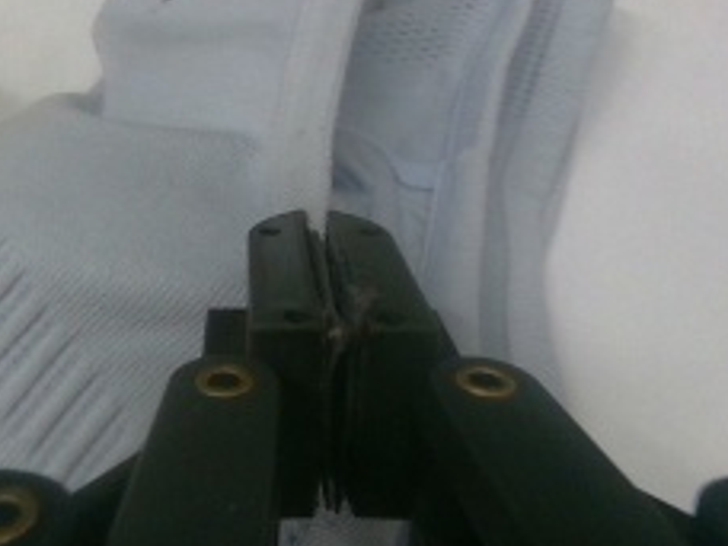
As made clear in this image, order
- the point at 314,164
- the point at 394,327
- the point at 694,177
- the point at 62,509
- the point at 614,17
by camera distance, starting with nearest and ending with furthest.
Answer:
the point at 62,509, the point at 394,327, the point at 314,164, the point at 694,177, the point at 614,17

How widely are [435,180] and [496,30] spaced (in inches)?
1.79

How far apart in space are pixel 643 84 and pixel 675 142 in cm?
2.4

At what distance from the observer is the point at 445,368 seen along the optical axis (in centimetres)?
7.6

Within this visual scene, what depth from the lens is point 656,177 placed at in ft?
0.691

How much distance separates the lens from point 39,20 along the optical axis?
0.226 meters

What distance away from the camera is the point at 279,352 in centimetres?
7.8

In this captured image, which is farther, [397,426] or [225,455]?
[397,426]

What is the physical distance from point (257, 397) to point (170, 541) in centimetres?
2.0

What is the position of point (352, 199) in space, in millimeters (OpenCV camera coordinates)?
(-4, -19, 184)

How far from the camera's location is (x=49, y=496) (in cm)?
5.4

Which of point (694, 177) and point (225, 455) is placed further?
point (694, 177)

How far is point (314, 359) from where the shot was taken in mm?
79

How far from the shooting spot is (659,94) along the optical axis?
228mm

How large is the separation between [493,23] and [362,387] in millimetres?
147

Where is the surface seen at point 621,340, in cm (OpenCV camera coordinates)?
(6.1, 1.6, 18.3)

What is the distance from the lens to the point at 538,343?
0.591ft
